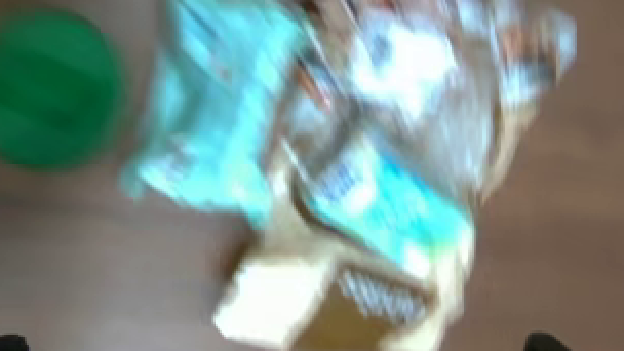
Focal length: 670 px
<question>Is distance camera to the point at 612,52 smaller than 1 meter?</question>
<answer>Yes.</answer>
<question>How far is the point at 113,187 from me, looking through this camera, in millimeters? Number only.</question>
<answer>356</answer>
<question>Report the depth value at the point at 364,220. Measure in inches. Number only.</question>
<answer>13.7</answer>
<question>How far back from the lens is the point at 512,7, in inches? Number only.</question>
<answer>15.4</answer>
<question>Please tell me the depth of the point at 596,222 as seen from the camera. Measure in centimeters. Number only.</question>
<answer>45.2</answer>
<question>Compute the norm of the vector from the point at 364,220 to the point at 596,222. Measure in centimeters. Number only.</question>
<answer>18.6</answer>
